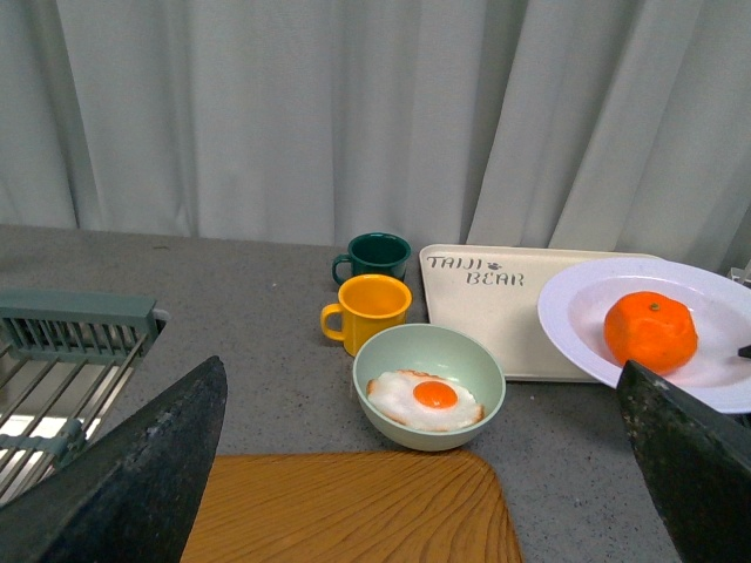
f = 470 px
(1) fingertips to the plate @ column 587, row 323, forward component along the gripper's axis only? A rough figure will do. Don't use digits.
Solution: thirty-two centimetres
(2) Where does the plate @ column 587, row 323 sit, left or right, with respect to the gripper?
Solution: right
